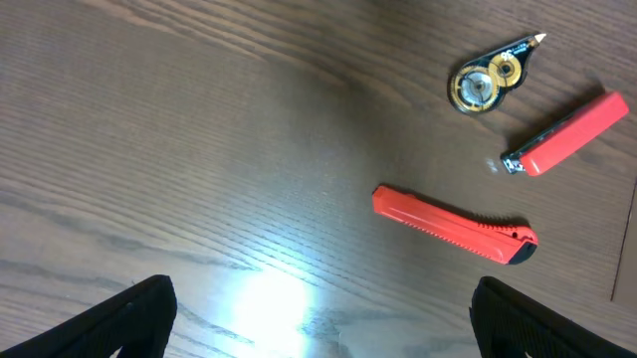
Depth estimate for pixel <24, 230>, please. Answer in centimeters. 29.3
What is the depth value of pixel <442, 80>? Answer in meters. 0.290
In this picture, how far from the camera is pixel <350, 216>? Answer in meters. 0.294
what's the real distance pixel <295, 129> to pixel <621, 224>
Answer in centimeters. 31.2
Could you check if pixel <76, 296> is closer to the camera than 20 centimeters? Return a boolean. False
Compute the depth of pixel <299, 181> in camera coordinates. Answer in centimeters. 29.3
